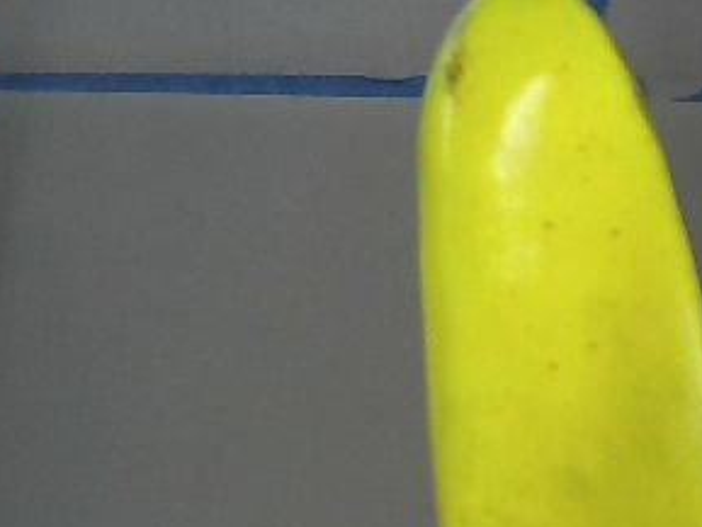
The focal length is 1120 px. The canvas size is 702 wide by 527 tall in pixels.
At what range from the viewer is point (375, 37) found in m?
0.518

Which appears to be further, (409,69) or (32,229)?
(32,229)

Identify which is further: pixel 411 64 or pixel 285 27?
pixel 285 27

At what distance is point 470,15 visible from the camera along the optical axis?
0.489ft

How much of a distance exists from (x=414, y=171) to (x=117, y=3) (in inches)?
8.86

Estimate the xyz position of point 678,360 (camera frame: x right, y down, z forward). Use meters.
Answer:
(0.037, 0.011, 0.122)

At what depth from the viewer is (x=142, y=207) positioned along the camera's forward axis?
0.594 metres

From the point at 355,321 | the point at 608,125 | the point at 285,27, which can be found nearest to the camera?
the point at 608,125

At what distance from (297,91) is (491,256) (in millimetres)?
423

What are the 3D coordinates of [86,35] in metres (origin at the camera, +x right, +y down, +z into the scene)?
(-0.140, -0.122, 0.643)

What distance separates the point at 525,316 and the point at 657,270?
17mm

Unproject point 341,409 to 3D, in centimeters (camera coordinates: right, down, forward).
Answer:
(-0.4, 6.4, 49.5)

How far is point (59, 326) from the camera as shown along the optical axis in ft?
2.025

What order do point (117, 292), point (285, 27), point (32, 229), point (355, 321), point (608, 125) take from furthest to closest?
point (32, 229)
point (117, 292)
point (285, 27)
point (355, 321)
point (608, 125)

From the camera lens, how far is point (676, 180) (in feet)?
1.363

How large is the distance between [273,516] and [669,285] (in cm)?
40.5

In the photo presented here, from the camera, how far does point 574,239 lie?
126 mm

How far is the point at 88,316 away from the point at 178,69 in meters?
0.135

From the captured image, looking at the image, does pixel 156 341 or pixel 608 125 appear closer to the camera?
pixel 608 125

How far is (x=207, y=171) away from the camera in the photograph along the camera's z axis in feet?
1.867

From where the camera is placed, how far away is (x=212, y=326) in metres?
0.551

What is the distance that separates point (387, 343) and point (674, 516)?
370 millimetres

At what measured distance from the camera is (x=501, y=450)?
0.399 feet
